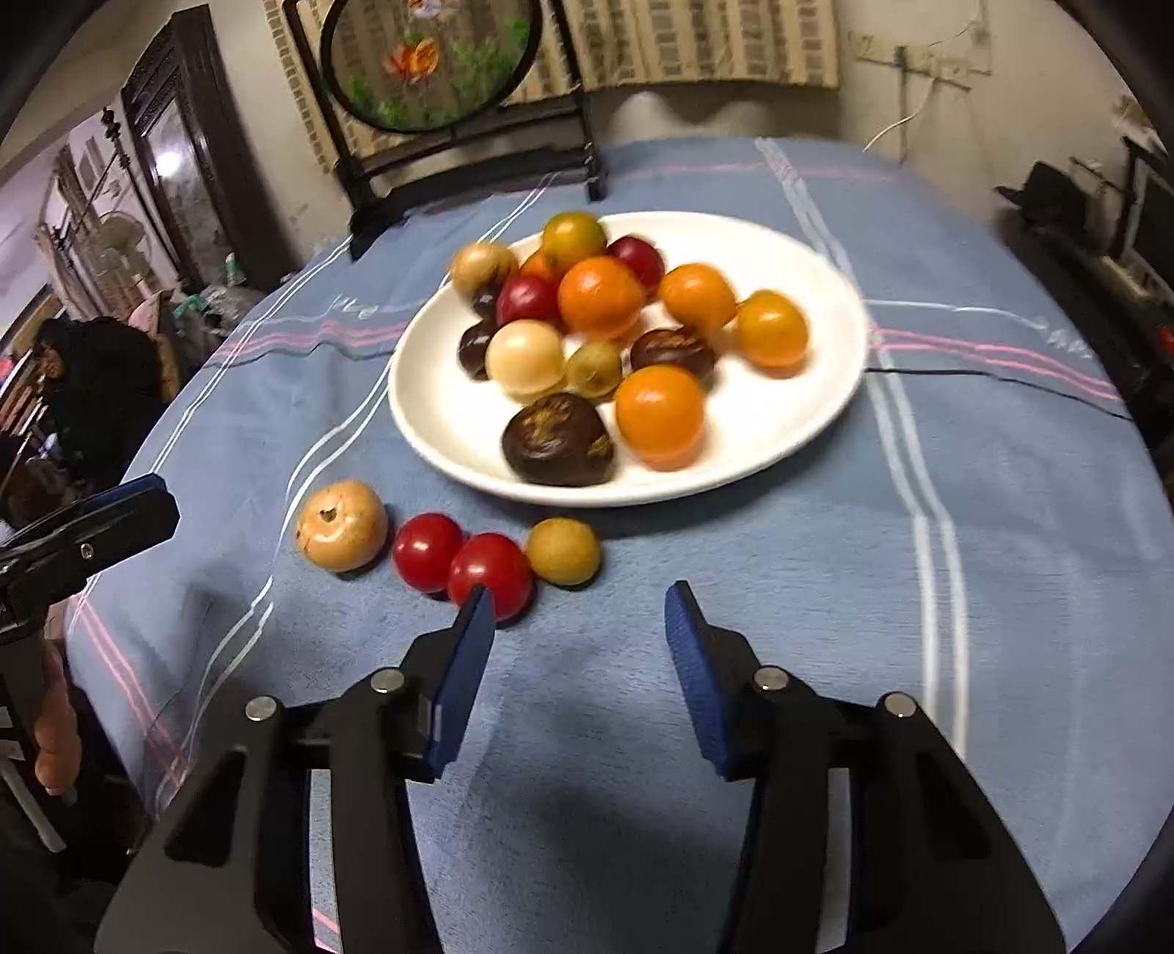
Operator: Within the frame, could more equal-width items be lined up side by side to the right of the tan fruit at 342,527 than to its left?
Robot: yes
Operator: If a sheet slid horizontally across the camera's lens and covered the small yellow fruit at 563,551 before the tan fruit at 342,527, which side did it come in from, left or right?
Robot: right
